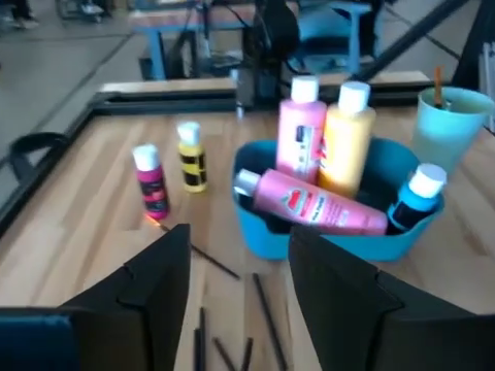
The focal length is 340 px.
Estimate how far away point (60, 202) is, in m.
0.487
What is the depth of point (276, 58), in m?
0.608
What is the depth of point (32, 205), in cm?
48.5
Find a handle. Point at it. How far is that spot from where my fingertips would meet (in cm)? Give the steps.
Where the fingertips would meet: pixel (244, 246), depth ~ 11.0 cm
Handle: pixel (33, 142), depth ~ 56.2 cm
Forward = object depth - fingertip depth = 56.2 - 11.0 = 45.2 cm
Right of the fingertips ~ -31.5 cm
Down from the fingertips ~ -9.6 cm
Distance = sqrt(forward**2 + right**2 + down**2) = sqrt(45.2**2 + (-31.5)**2 + (-9.6)**2) = 55.9 cm
